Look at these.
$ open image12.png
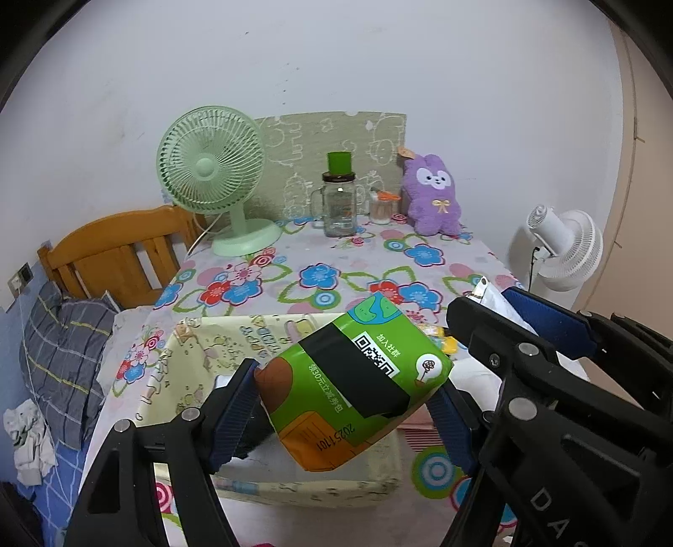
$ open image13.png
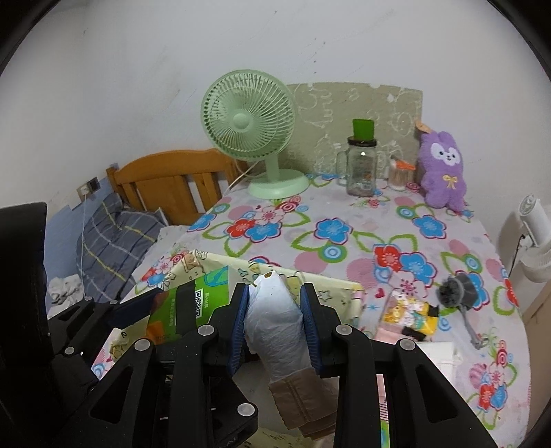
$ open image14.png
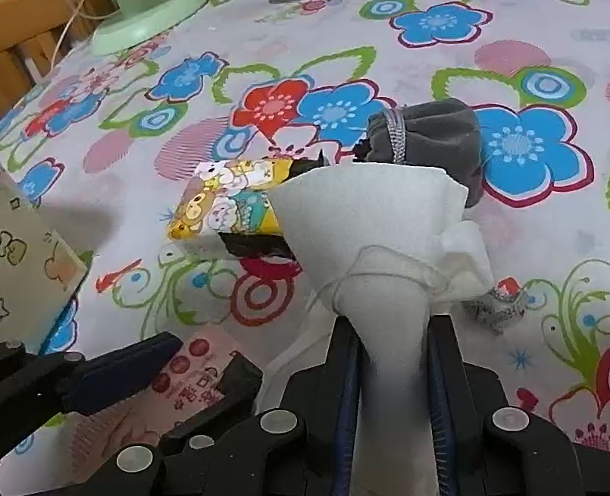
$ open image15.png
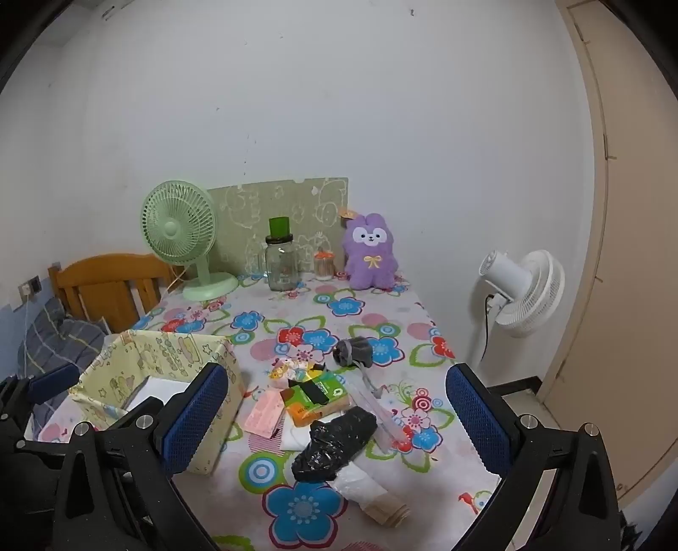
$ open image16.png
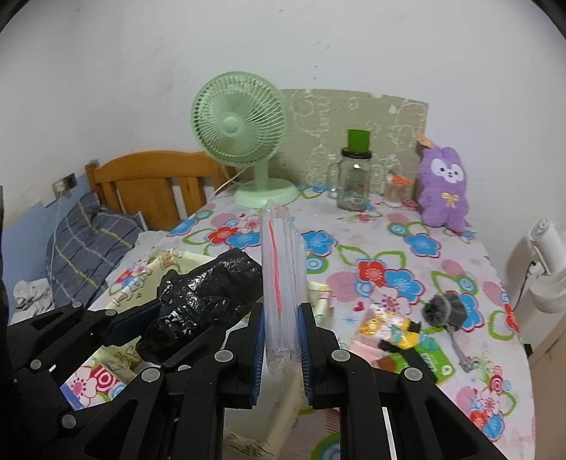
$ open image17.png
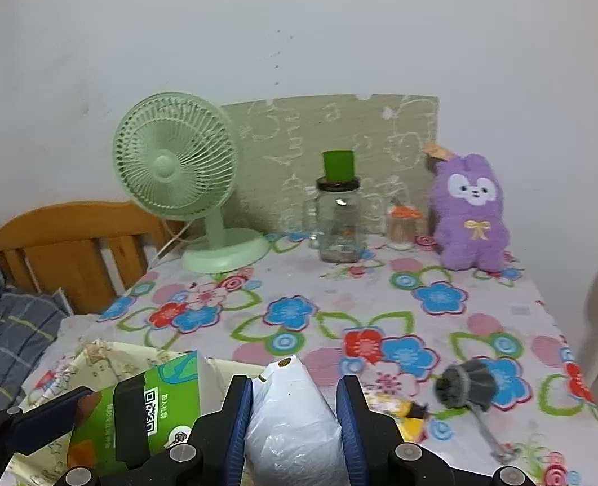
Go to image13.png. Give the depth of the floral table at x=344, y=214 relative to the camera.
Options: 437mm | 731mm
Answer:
437mm
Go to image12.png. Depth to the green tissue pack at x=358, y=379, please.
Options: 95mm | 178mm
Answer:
95mm
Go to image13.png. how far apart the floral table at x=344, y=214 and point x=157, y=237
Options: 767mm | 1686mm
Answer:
767mm
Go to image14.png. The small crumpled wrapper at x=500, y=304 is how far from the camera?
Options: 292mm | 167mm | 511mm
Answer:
167mm
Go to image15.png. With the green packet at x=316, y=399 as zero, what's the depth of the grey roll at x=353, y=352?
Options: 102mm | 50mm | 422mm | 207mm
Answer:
102mm
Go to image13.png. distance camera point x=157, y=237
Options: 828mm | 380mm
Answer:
828mm
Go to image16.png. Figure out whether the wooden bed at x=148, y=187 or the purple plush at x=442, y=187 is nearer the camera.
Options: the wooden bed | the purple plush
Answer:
the purple plush
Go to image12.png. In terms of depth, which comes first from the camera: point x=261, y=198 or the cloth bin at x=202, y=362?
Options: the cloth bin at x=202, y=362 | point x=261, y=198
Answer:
the cloth bin at x=202, y=362
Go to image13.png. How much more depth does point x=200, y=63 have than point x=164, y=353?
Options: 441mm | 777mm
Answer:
441mm
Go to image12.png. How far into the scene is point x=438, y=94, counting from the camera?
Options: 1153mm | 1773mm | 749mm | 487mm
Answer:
487mm
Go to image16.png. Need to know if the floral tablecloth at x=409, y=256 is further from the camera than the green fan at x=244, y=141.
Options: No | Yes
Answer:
No
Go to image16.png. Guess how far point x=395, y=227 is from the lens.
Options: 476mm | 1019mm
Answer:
476mm
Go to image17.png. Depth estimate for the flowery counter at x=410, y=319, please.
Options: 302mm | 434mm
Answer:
434mm
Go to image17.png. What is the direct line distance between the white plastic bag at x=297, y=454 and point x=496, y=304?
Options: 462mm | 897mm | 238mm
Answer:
462mm
